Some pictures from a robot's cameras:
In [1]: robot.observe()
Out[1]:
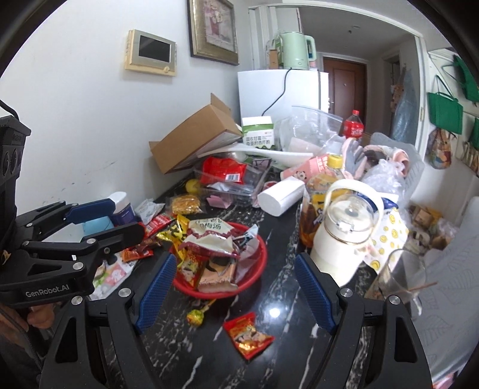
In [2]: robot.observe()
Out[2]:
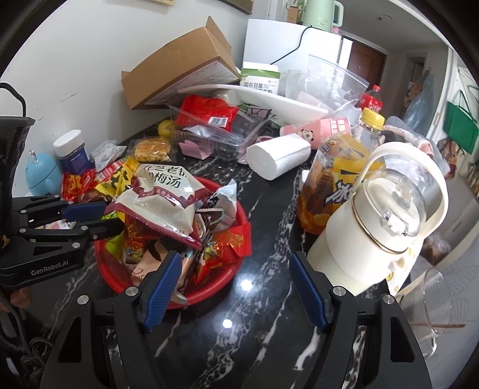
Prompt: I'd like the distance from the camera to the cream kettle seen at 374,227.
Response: 11.8 cm.

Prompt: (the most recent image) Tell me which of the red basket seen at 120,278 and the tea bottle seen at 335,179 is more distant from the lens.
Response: The tea bottle.

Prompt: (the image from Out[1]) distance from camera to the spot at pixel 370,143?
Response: 64.9 cm.

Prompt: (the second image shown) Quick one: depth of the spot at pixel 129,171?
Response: 19.4 cm.

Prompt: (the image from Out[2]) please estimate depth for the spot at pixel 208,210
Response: 17.4 cm.

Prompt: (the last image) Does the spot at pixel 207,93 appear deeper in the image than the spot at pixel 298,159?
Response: Yes.

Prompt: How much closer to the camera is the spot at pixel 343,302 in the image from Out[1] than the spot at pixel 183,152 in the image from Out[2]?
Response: 31.7 cm.

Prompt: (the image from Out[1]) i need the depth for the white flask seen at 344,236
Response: 22.3 cm.

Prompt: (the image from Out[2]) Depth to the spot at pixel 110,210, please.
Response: 13.2 cm.

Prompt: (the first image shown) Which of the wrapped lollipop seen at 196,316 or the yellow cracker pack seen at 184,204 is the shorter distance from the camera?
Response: The wrapped lollipop.

